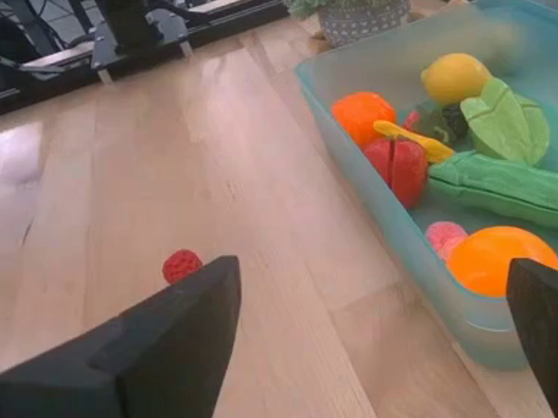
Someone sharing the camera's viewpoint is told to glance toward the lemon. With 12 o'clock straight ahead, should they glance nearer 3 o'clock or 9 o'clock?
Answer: 3 o'clock
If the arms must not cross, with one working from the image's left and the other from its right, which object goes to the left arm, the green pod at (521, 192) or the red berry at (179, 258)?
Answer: The red berry
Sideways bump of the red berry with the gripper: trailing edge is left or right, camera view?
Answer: Right
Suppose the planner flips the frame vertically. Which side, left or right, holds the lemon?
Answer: Right
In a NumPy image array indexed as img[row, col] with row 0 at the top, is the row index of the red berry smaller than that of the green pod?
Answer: No
